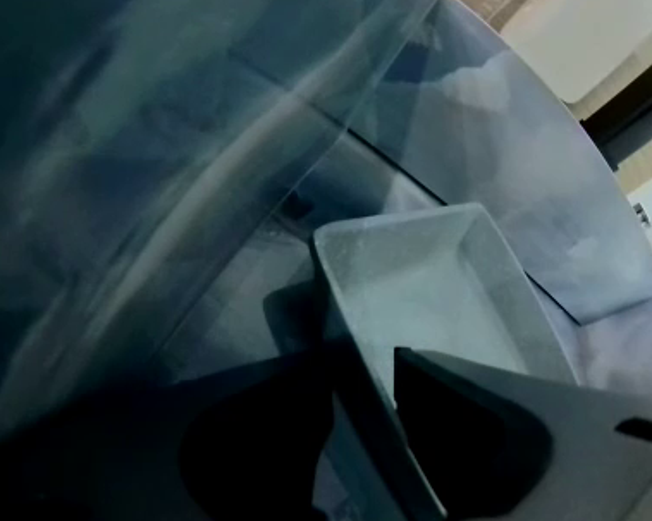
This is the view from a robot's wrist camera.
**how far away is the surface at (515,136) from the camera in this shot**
I'd say 14.8 centimeters.

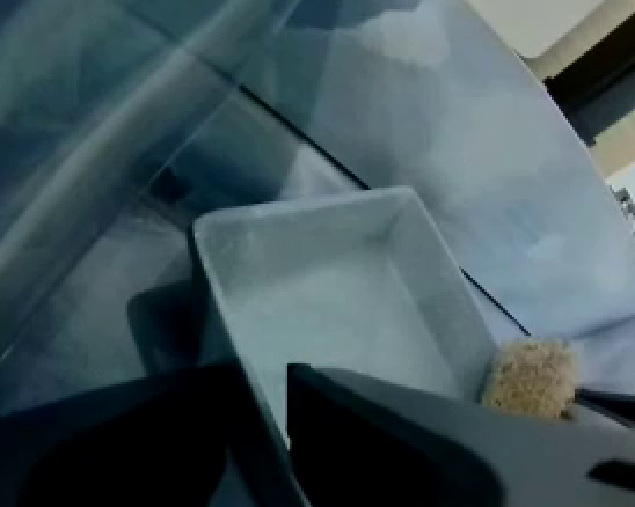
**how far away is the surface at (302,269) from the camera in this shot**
I'd say 17.3 centimeters.

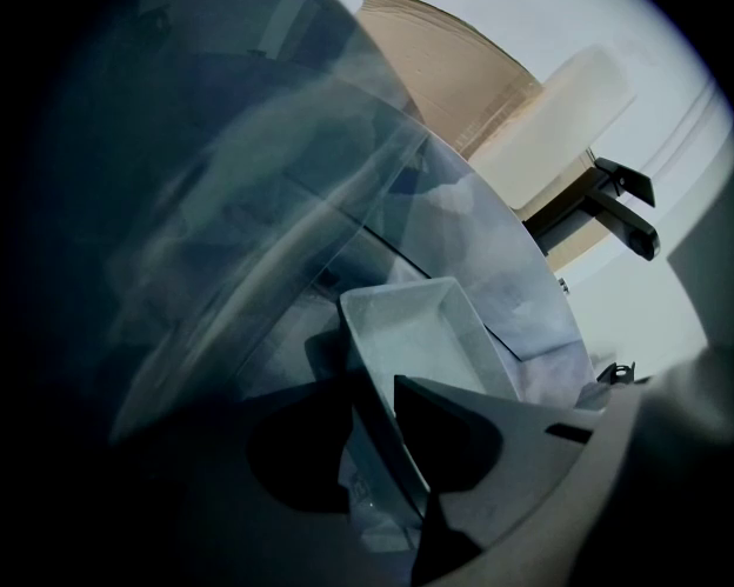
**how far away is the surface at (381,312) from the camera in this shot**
I'd say 13.3 centimeters.

